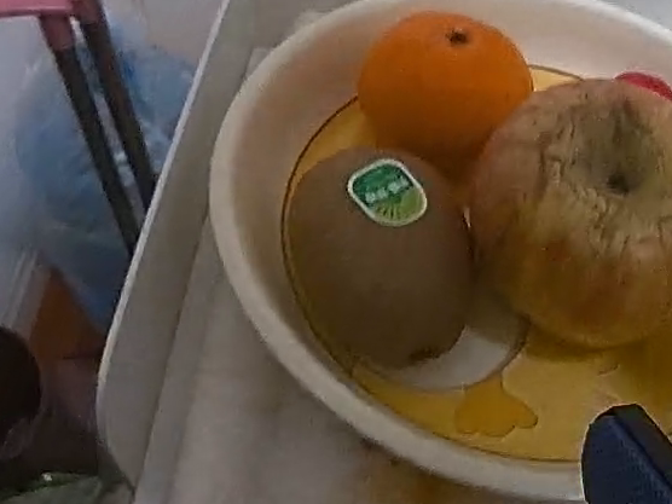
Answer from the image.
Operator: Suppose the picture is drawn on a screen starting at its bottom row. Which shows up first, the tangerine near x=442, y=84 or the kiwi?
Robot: the kiwi
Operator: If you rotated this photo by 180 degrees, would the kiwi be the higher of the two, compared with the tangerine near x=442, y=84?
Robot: yes
